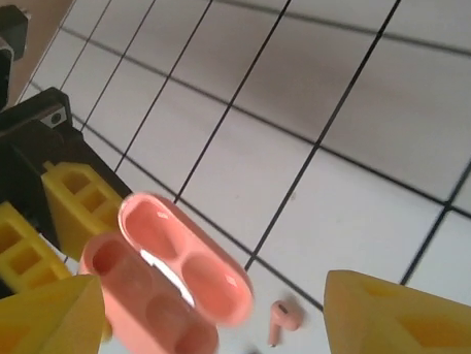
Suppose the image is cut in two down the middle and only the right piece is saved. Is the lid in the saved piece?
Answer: no
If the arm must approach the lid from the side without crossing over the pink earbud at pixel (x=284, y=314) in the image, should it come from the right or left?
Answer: left
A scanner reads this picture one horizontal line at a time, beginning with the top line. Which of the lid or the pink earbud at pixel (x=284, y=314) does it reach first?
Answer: the lid
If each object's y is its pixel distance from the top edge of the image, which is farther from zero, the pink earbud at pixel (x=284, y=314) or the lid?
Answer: the pink earbud
